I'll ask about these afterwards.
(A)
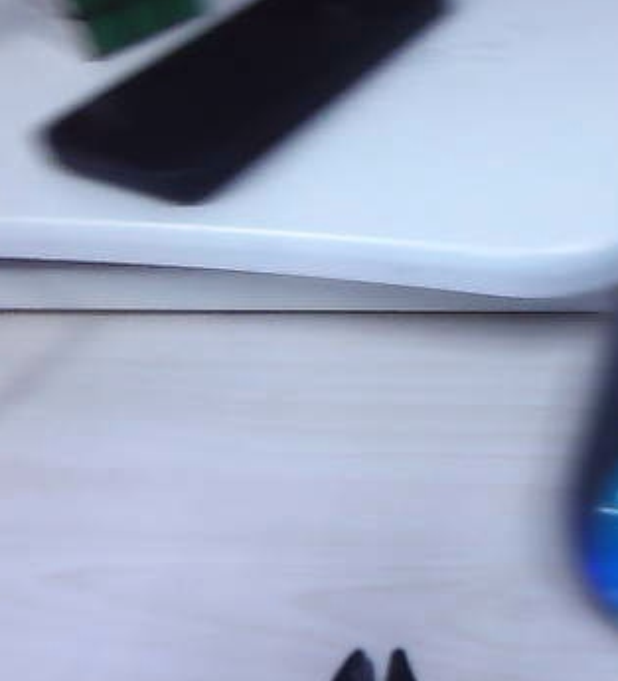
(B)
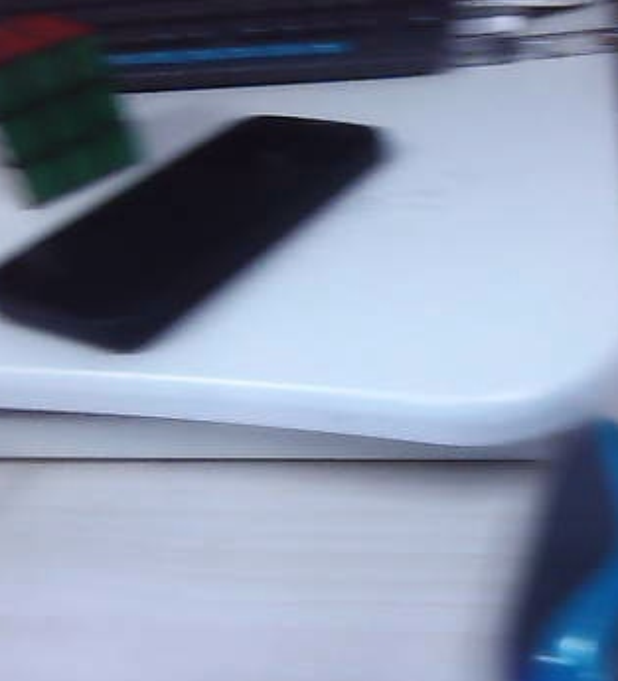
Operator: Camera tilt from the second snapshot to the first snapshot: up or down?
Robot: down
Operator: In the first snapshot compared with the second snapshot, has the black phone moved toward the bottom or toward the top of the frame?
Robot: toward the top
